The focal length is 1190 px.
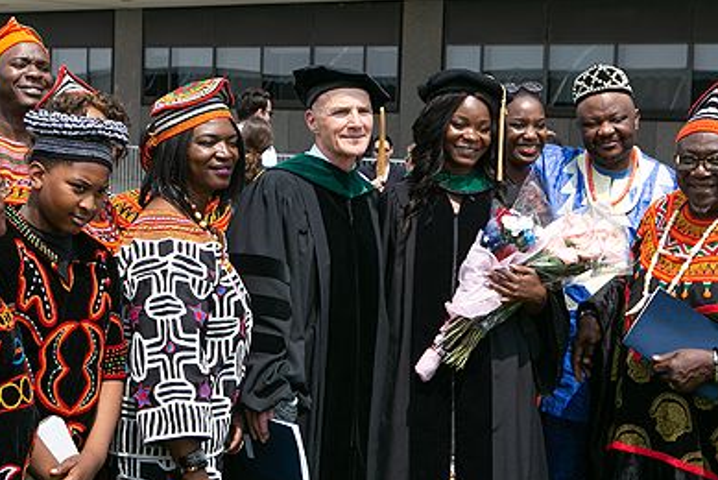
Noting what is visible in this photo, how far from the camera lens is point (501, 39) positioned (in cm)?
1828

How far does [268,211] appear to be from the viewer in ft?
14.4

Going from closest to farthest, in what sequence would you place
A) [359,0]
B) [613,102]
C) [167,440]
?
[167,440] < [613,102] < [359,0]

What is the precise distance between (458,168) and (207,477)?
1.68 metres

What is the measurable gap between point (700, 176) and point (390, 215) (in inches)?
47.2

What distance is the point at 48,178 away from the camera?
359cm

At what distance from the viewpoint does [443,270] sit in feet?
15.5

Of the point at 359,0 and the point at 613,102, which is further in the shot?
the point at 359,0

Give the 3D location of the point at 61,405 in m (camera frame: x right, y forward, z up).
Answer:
(-0.89, 3.54, -0.50)

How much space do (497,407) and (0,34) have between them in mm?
2990

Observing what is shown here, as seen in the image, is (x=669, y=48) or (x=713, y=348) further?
(x=669, y=48)

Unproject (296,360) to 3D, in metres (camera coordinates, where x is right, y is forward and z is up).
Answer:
(-0.22, 4.27, -0.43)

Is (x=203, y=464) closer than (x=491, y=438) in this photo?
Yes

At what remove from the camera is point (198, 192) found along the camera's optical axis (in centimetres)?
396

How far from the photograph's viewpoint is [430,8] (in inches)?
747

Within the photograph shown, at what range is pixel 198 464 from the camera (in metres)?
3.78

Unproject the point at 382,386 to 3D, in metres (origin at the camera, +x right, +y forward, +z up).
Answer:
(0.09, 4.71, -0.58)

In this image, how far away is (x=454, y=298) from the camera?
4.61 m

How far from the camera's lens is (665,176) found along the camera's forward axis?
18.4ft

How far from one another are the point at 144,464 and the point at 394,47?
16.0 metres

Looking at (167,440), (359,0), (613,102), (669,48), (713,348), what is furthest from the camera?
(359,0)

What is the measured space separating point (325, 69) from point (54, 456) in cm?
179

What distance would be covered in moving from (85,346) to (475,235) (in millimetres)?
1773
